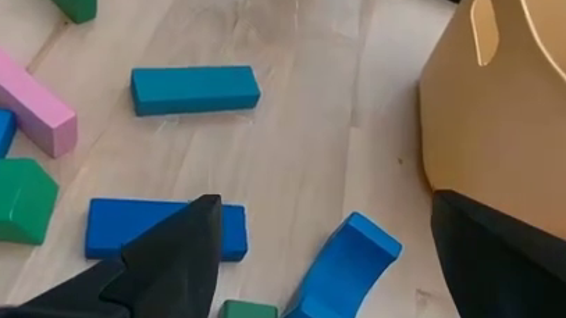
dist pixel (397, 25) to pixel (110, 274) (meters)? about 0.363 m
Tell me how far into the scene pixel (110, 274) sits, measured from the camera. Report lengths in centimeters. about 6.8 cm
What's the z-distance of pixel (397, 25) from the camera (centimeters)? about 38.3 cm
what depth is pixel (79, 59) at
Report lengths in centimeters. about 25.5 cm
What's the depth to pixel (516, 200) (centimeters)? about 23.7 cm
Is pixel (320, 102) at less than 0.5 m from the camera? yes
